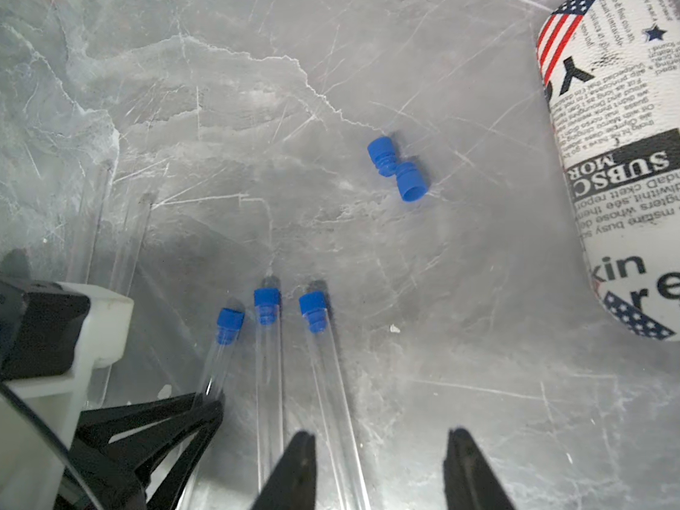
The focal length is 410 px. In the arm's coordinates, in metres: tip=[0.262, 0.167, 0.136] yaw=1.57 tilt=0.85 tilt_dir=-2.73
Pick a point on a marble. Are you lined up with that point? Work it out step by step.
Marble: at (523, 432)
Where the gripper would land, going straight down: (474, 401)
Offset right in the image ~ 0.022 m
Offset up in the image ~ -0.012 m
Image right, in the arm's axes = (cos(yaw), sin(yaw)) = (cos(1.57), sin(1.57)) = (0.001, 1.000)
Image up, in the arm's axes = (-sin(yaw), cos(yaw)) = (-1.000, 0.001)
Move = offset right * image right + offset up * image up = 0.022 * (0.001, 1.000) + (-0.012) * (-1.000, 0.001) = (0.012, 0.022) m
Goal = tip + move = (0.262, 0.167) + (0.012, 0.022) = (0.274, 0.189) m
Distance to move = sqrt(0.012**2 + 0.022**2) = 0.025 m
Lined up (within 0.02 m)? 0.025 >= 0.02, so no
